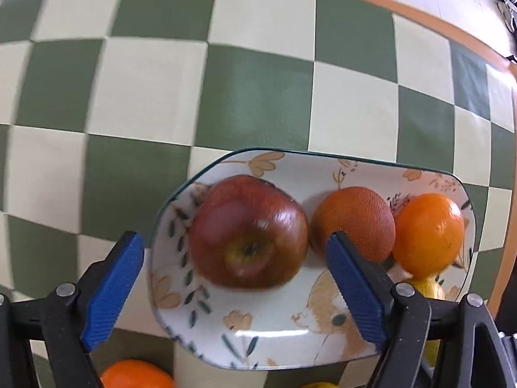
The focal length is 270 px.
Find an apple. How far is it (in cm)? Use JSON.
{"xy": [248, 232], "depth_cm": 11.6}
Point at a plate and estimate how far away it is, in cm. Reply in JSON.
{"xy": [274, 338], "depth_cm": 16.8}
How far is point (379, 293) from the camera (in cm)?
7.0
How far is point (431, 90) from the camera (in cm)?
19.4
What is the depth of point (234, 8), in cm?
18.2
